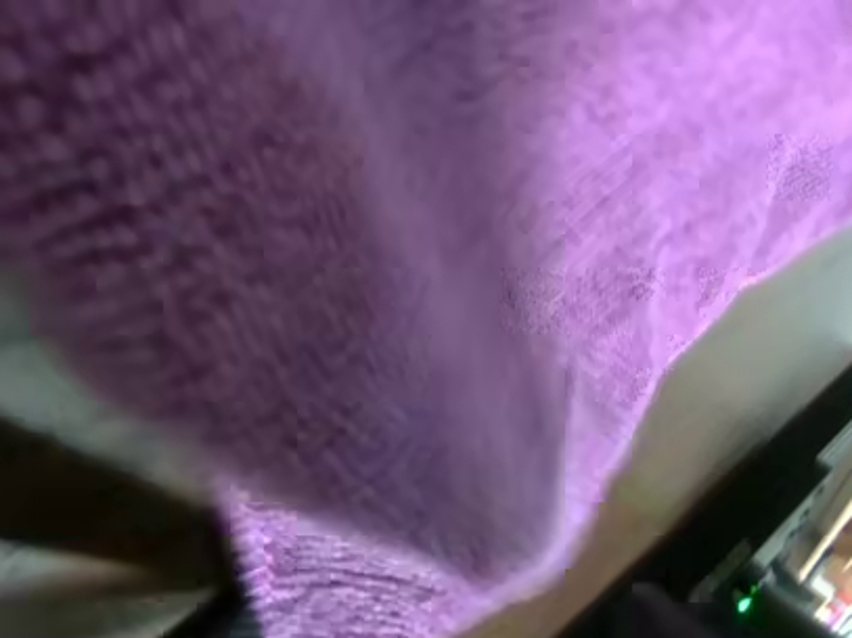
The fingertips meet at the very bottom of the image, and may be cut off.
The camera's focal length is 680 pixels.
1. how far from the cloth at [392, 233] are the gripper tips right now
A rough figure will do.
5 cm.
